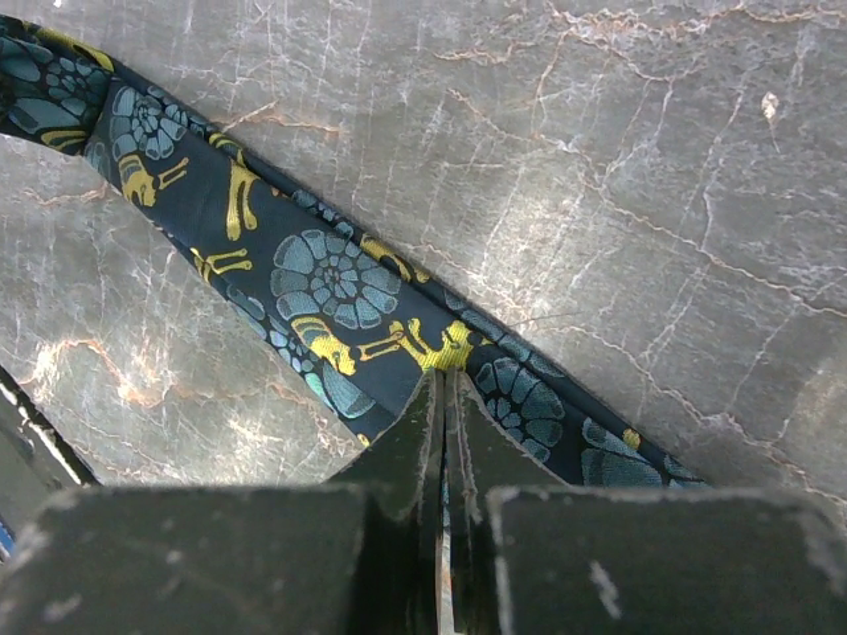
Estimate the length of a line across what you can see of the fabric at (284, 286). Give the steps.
True size ≈ 4.6 cm
Endpoints: (254, 330), (338, 212)
Size in the image = sqrt((338 - 254)^2 + (330 - 212)^2) = 145 px
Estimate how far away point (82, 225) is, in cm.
23.2
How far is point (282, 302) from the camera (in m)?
0.17
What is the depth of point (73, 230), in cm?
23.5
